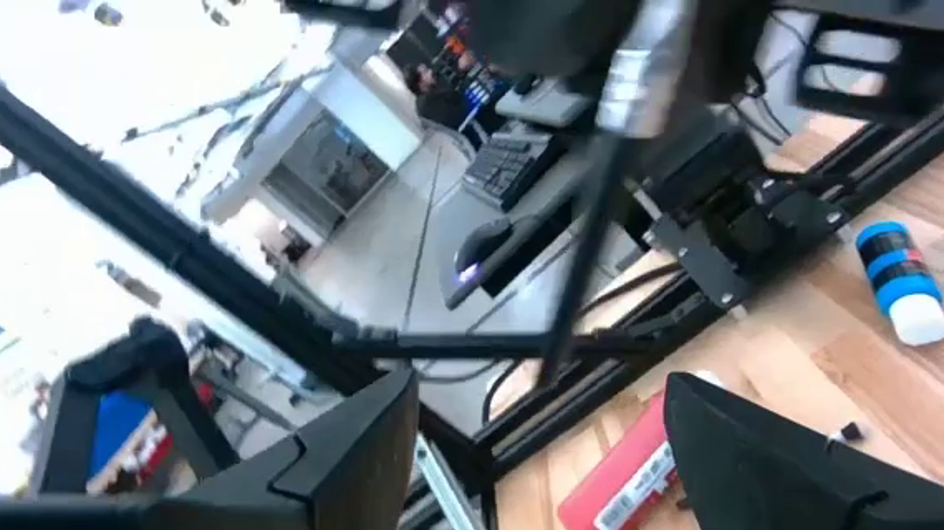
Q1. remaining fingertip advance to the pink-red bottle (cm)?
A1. About 23.3 cm

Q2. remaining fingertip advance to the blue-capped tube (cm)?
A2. About 24.0 cm

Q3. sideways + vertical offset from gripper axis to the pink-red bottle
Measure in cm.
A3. 8.6 cm to the right, 21.1 cm down

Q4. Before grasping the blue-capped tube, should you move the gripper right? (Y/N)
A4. Y

